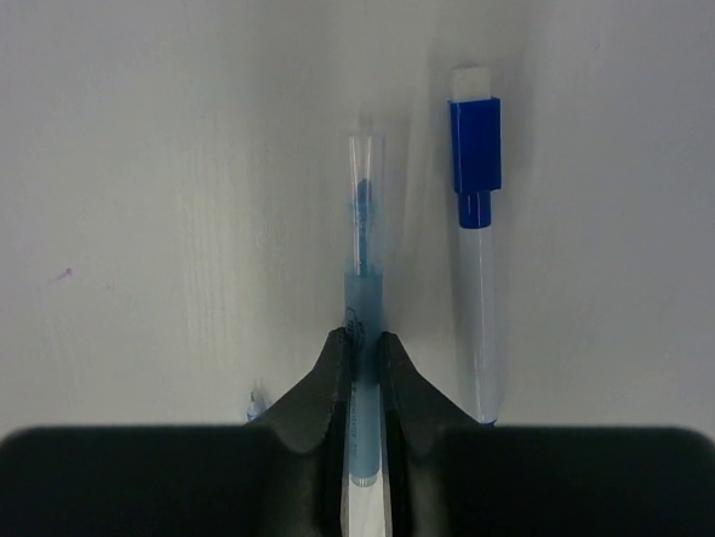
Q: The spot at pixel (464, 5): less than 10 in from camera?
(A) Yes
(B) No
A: A
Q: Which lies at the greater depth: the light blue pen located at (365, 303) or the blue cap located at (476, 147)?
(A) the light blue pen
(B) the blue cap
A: A
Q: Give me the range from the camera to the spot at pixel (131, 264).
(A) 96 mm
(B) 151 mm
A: B
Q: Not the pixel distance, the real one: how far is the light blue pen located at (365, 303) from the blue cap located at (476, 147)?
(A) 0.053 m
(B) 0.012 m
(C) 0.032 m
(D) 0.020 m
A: A
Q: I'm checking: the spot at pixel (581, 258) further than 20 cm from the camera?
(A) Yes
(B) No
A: B
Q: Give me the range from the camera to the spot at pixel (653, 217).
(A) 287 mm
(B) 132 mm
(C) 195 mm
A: B
